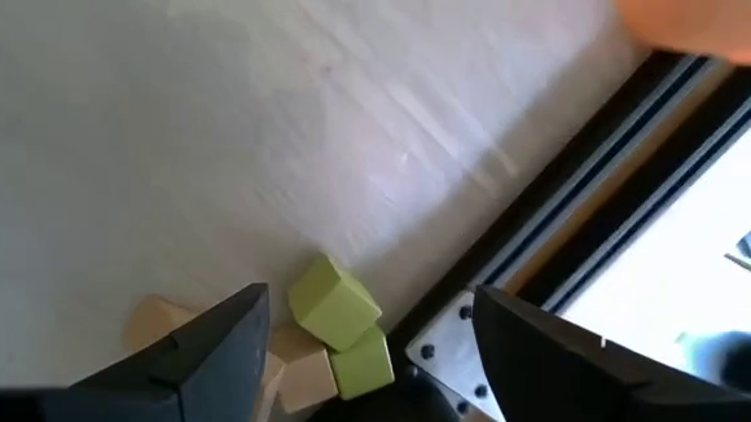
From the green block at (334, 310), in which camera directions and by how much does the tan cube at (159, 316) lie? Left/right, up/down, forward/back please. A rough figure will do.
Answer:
9 centimetres left, then 1 centimetre down, then 1 centimetre forward
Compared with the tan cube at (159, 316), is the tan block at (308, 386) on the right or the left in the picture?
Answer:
right
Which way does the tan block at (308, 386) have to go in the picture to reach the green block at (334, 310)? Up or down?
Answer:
up
